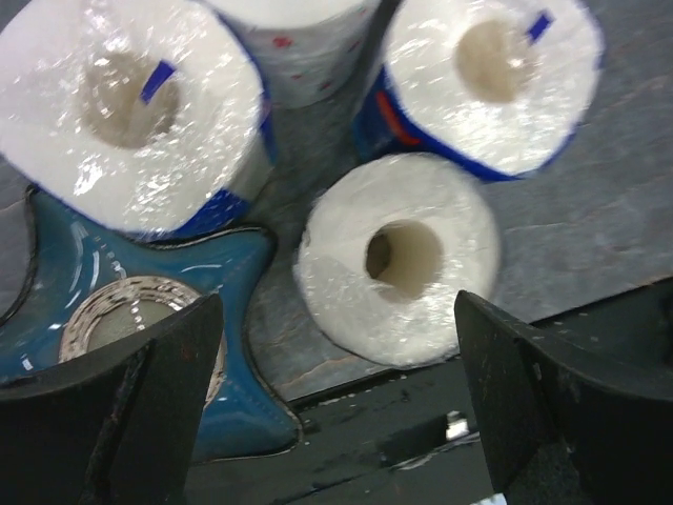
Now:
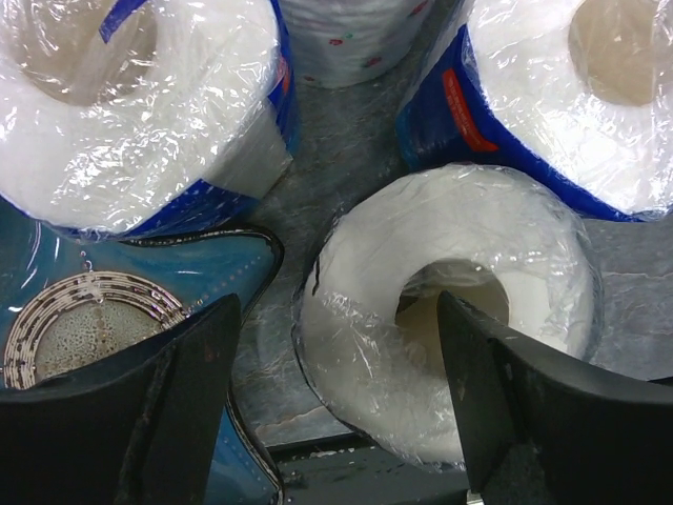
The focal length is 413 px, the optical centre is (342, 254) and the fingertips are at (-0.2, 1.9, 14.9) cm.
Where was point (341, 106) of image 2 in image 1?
[305, 122]
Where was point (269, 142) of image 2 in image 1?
[260, 157]
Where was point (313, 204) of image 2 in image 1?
[294, 202]
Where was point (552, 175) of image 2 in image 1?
[457, 154]
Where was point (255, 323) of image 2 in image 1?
[259, 303]
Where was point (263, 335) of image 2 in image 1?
[268, 312]
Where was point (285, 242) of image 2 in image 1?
[277, 233]
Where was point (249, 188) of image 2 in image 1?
[247, 194]
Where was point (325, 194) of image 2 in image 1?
[302, 192]
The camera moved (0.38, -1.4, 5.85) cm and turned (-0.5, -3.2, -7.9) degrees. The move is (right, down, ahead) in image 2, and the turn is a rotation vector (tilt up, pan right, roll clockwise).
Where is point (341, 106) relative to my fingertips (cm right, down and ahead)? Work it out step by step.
Same point in image 1: (305, 122)
Lens distortion: small
Corrected for the turn = (305, 122) rotated by (0.5, 3.2, 7.9) degrees = (347, 116)
Disparity in y = 116 − 106 = 10 px
Pixels from centre = 116 − 254 = -138 px
Depth = (focal length × move down − pixels from centre × move ahead) / disparity = (413 × (-1.4) − (-138) × 5.85) / 10 = (-578.2 − (-807.3)) / 10 = 229.1 / 10 = 22.9 cm
Right of the camera = (x − centre x) × depth / focal length = (341 − 342) × 22.9 / 413 = -0.1 cm
Down from the camera = (y − centre y) × depth / focal length = (106 − 254) × 22.9 / 413 = -8.2 cm
From the fingertips = (right, down, depth) − fingertips = (-0.1, -8.2, 22.9) − (-0.2, 1.9, 14.9) = (0.1, -10.1, 8.0) cm
Between the fingers? no
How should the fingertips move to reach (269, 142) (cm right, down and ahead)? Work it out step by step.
Same point in image 1: (260, 157)
Lens distortion: small
Corrected for the turn = (260, 157) rotated by (0.5, 3.2, 7.9) degrees = (298, 145)
Disparity in x = 298 − 269 = 29 px
Pixels from centre = 298 − 342 = -44 px
Depth = (focal length × move right − pixels from centre × move ahead) / disparity = (413 × 0.38 − (-44) × 5.85) / 29 = (156.94 − (-257.4)) / 29 = 414.34 / 29 = 14.3 cm
Right of the camera = (x − centre x) × depth / focal length = (269 − 342) × 14.3 / 413 = -2.5 cm
Down from the camera = (y − centre y) × depth / focal length = (142 − 254) × 14.3 / 413 = -3.9 cm
From the fingertips = (right, down, depth) − fingertips = (-2.5, -3.9, 14.3) − (-0.2, 1.9, 14.9) = (-2.3, -5.8, -0.6) cm
Between the fingers? no
